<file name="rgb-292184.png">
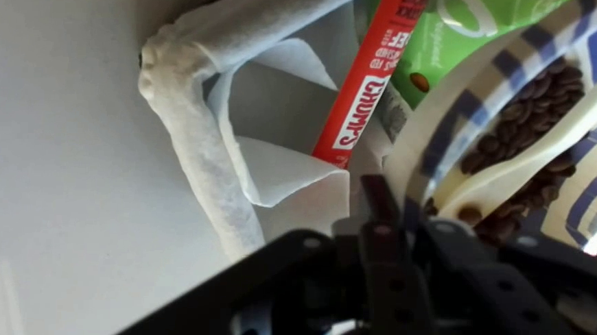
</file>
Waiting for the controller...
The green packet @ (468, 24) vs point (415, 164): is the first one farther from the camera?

yes

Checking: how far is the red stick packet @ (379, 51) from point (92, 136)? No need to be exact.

15 centimetres

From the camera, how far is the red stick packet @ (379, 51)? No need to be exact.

24 centimetres

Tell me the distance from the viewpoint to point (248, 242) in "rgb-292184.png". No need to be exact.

23 centimetres

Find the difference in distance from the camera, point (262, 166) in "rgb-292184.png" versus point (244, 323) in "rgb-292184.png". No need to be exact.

14 centimetres

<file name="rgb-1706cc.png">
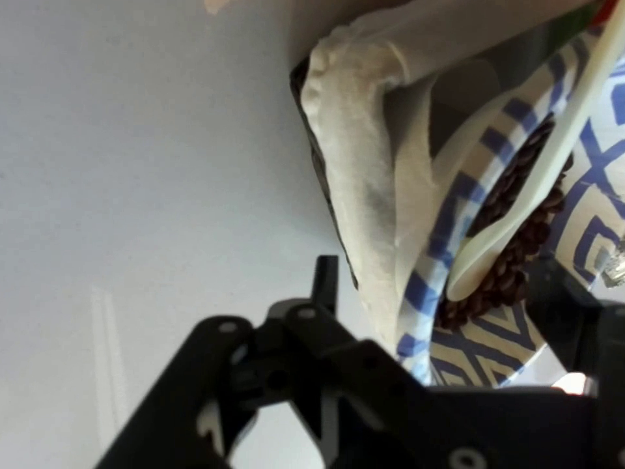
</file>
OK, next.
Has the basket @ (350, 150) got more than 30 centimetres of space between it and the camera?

no

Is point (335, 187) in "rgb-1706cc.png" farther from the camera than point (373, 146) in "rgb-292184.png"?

no

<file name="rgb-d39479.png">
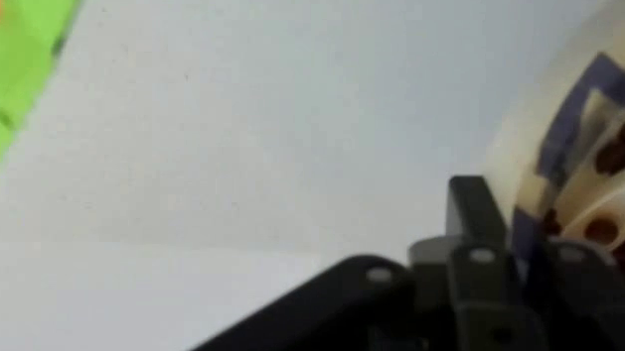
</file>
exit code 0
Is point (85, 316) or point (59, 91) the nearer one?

point (59, 91)

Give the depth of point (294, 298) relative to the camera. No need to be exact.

11 centimetres

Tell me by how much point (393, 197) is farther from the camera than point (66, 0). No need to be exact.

23 centimetres

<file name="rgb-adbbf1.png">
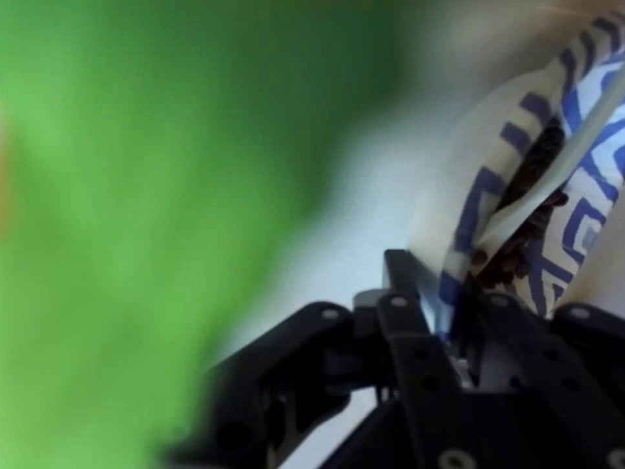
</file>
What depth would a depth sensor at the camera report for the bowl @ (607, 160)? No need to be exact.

21 centimetres

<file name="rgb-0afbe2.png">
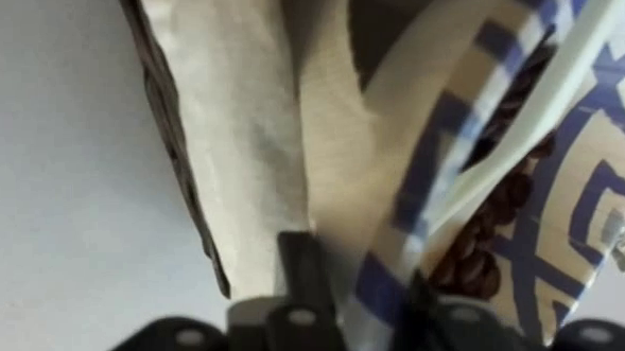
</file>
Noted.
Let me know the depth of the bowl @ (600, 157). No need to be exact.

24 centimetres

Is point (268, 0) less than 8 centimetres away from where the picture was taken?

no

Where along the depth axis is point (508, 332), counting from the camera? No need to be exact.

13 centimetres

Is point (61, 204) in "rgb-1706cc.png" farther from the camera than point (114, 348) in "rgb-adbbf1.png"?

yes

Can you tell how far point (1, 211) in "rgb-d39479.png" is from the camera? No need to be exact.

24 centimetres

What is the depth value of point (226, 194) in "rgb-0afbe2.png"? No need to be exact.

18 centimetres

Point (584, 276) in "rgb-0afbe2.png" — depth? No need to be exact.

24 centimetres

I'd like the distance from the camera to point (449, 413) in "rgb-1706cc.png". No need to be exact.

8 centimetres

